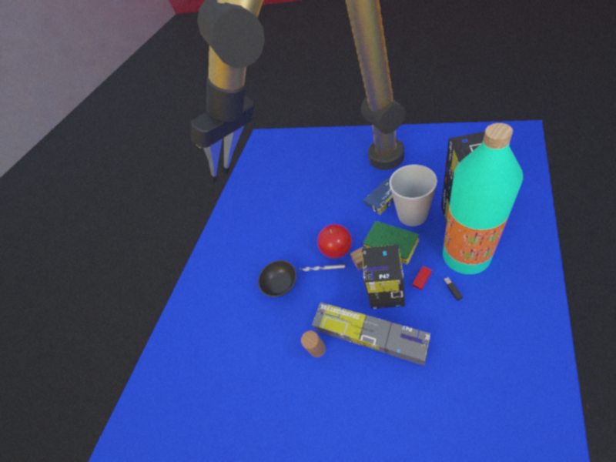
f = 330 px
What distance is the sponge seen at (392, 236) from the camera at?
A) 49.3 cm
B) 69.4 cm
Answer:
B
Judging by depth only, is pixel (554, 73) nearer to the viewer than the box seen at (383, 276)?
A) Yes
B) No
Answer:
B
Is the plug seen at (453, 289) further back in the scene than pixel (470, 209)?
A) Yes
B) No
Answer:
A
Taking depth into account, what's the distance between the plug seen at (453, 289) and the box seen at (383, 276)?
A) 16.3 cm
B) 29.3 cm
Answer:
A
